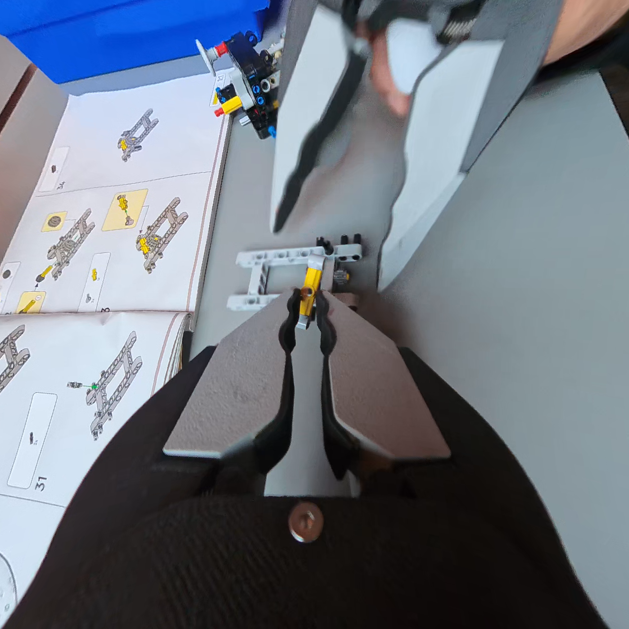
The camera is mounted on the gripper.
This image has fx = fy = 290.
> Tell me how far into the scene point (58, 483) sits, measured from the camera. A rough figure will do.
0.17 metres
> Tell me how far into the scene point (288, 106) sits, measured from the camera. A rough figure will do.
0.15 metres
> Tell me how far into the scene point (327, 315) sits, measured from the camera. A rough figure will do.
0.11 metres
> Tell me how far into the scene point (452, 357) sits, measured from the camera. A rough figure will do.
0.16 metres
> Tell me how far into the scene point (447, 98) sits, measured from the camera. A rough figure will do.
0.11 metres
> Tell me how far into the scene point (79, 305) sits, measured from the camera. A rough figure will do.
0.21 metres
